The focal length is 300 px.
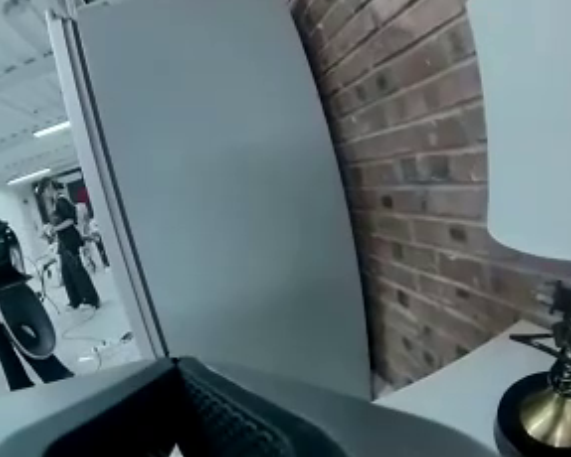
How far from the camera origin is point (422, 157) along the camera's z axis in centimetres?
55.7

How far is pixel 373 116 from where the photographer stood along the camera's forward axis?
639 mm

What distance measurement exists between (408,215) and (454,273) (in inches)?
5.72

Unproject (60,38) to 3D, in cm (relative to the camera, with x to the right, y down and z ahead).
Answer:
(-43.8, -40.9, 43.8)

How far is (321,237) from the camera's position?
2.339ft

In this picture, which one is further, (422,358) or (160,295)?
(422,358)

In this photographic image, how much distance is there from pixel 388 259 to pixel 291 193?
0.289m

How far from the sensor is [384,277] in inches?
31.09

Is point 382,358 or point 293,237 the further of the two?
point 382,358

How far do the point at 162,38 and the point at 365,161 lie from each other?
1.739ft

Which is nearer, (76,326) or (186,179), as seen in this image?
(186,179)

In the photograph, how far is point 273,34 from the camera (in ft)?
2.039

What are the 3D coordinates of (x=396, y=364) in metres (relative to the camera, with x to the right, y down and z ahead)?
(0.318, 0.365, 0.821)

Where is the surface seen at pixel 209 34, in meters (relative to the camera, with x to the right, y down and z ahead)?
(-0.138, -0.419, 0.566)

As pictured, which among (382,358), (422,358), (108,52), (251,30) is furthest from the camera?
(382,358)

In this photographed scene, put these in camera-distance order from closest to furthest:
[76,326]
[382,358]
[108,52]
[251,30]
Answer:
1. [108,52]
2. [251,30]
3. [382,358]
4. [76,326]

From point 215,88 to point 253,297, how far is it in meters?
0.460

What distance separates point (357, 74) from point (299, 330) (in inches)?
23.19

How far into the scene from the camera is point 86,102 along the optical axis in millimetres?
483

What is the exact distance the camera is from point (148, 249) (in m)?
0.566

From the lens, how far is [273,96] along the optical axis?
634 mm

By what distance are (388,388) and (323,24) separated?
0.988 metres

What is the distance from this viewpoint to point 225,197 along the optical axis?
0.616 metres
